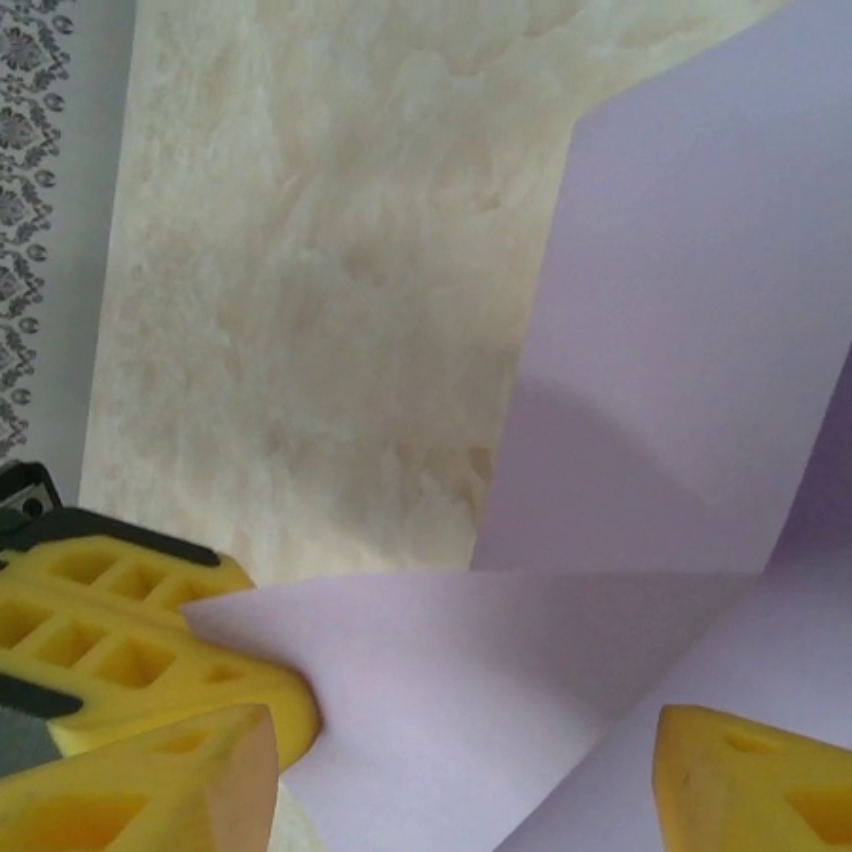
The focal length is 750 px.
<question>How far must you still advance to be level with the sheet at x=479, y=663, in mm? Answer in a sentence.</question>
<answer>The remaining forward travel before the fingers are even with the sheet at x=479, y=663 is 18 mm.</answer>
